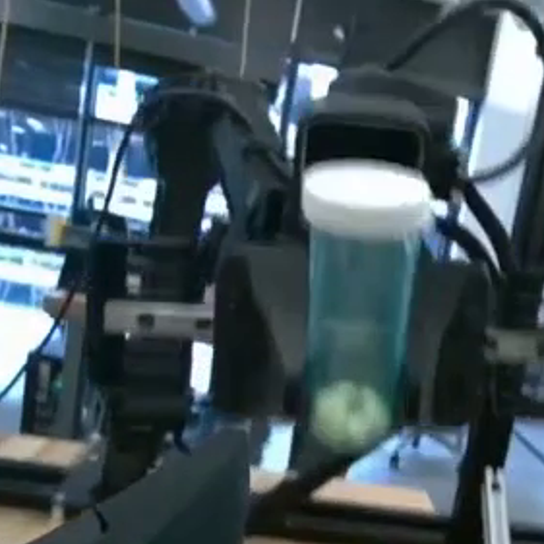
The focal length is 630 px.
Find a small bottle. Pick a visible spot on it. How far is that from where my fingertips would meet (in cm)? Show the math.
Where the fingertips would meet: pixel (409, 456), depth ≈ 11.0 cm
Small bottle: pixel (364, 194), depth ≈ 12.4 cm
Forward = object depth − fingertip depth = 12.4 − 11.0 = 1.4 cm
Right of the fingertips ≈ -0.7 cm
Down from the fingertips ≈ -4.9 cm
Distance = √(forward² + right² + down²) = √(1.4² + (-0.7)² + (-4.9)²) = 5.1 cm
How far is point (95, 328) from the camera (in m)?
0.219
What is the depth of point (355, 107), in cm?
22.7
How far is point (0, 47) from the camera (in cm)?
368.1
